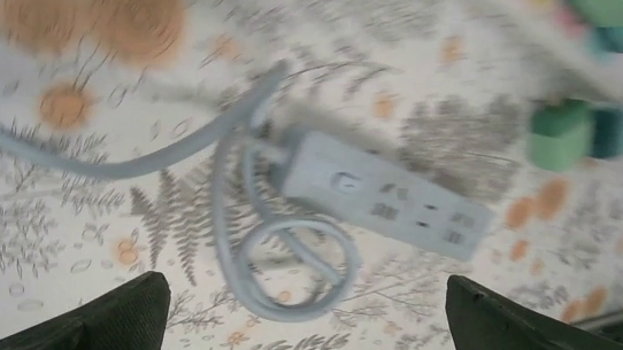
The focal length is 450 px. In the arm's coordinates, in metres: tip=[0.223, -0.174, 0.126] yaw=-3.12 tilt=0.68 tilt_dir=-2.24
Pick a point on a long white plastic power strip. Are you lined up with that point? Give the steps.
Long white plastic power strip: at (606, 78)
Spot straight below the gripper: (203, 188)
Gap right in the image ≈ 0.305 m
Gap up in the image ≈ 0.053 m
Image right, in the arm's axes = (cos(yaw), sin(yaw)) = (cos(-3.12), sin(-3.12)) = (-1.000, -0.022)
Image up, in the arm's axes = (-sin(yaw), cos(yaw)) = (0.022, -1.000)
Move = gap right * image right + gap up * image up = 0.305 * (-1.000, -0.022) + 0.053 * (0.022, -1.000) = (-0.304, -0.060) m
Goal = tip + move = (0.223, -0.174) + (-0.304, -0.060) = (-0.081, -0.234) m
Distance to move = sqrt((-0.304)^2 + (-0.060)^2) = 0.310 m
Lined up (within 0.02 m)? 0.310 >= 0.02, so no
